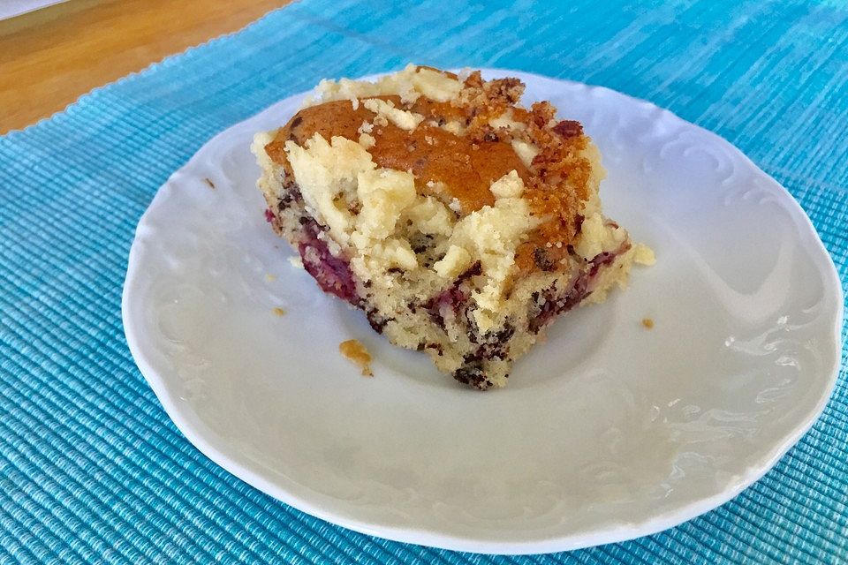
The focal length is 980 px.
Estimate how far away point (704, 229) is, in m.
0.233
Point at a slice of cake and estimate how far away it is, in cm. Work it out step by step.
Location: (447, 214)
Edge pixels: (256, 136), (624, 284)
Size in pixels = sqrt((624 - 256)^2 + (284 - 136)^2) = 397 px
Actual size: about 8.5 cm
Distance = focal length * actual size / size in pixels = 980 * 8.5 / 397 = 21.0 cm
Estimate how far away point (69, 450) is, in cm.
20.6
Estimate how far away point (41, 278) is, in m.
0.245
